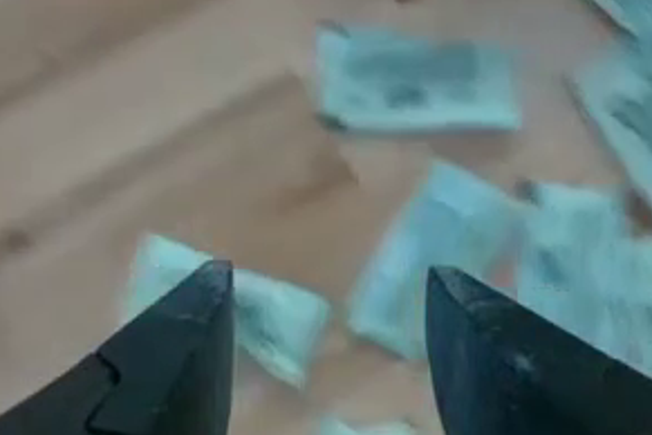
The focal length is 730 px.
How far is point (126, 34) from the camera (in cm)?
24.3
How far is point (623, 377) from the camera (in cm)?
7.1
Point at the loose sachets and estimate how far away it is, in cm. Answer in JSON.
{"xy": [415, 79], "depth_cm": 24.0}
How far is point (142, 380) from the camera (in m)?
0.07
